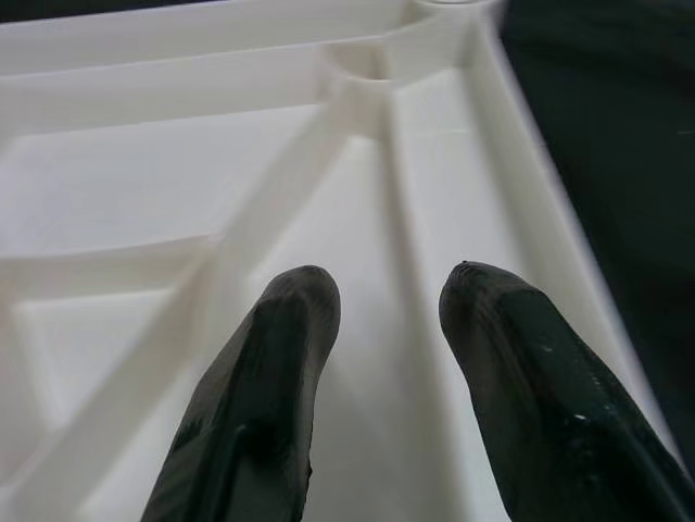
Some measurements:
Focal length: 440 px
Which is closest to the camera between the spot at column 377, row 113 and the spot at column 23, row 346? The spot at column 23, row 346.
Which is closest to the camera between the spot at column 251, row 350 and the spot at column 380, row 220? The spot at column 251, row 350.
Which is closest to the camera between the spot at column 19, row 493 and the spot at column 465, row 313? The spot at column 465, row 313.
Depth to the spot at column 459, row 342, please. 8.8 centimeters.
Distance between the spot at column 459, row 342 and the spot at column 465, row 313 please 0.7 centimeters.
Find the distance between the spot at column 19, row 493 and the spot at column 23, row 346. 5.3 centimeters.
